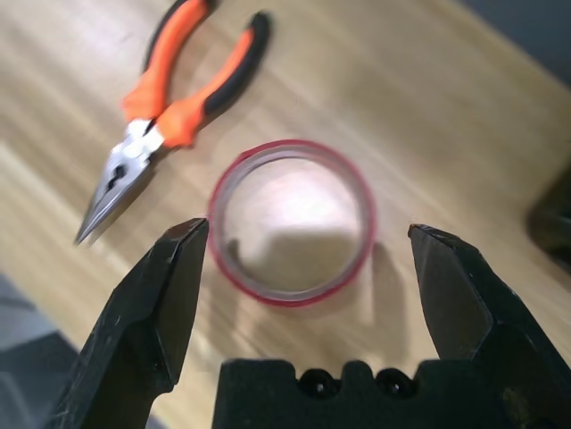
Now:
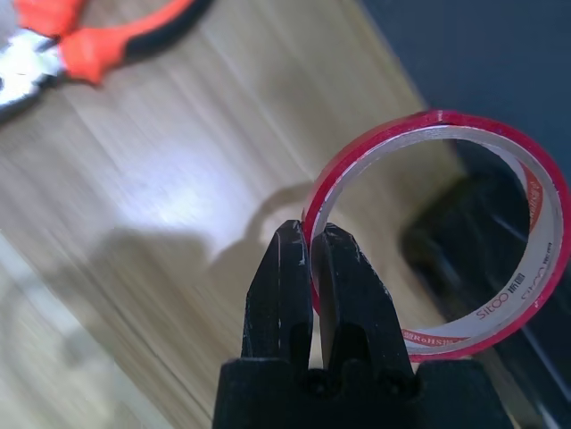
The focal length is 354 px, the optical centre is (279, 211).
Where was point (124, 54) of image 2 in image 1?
[204, 113]
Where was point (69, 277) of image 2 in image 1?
[200, 313]
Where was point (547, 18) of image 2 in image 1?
out of view
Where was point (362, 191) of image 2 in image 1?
[467, 179]
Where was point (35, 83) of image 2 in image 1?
[146, 160]
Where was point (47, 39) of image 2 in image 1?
[148, 123]
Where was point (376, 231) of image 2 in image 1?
[494, 219]
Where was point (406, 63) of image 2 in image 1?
[495, 19]
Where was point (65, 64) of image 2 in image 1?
[163, 138]
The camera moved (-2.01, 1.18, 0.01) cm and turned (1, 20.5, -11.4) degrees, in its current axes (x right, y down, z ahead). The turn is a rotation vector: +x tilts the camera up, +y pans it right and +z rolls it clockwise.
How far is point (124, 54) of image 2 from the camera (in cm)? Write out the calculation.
Match in image 1: (204, 113)
Lens distortion: small
Without the rotation = (204, 113) rotated by (-1, -20.5, 11.4) degrees = (81, 77)
Parallax in x = 81 - 124 = -43 px
Pixels from centre = 81 - 279 = -198 px
Depth = (focal length * move right - pixels from centre * move ahead) / parallax = (354 * (-2.01) - (-198) * 0.01) / (-43) = (-711.54 - (-1.98)) / (-43) = -709.56 / (-43) = 16.5 cm
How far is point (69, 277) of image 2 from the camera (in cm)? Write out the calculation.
Match in image 1: (200, 313)
Lens distortion: small
Without the rotation = (200, 313) rotated by (-1, -20.5, 11.4) degrees = (24, 303)
Parallax in x = 24 - 69 = -45 px
Pixels from centre = 24 - 279 = -255 px
Depth = (focal length * move right - pixels from centre * move ahead) / parallax = (354 * (-2.01) - (-255) * 0.01) / (-45) = (-711.54 - (-2.55)) / (-45) = -708.99 / (-45) = 15.8 cm
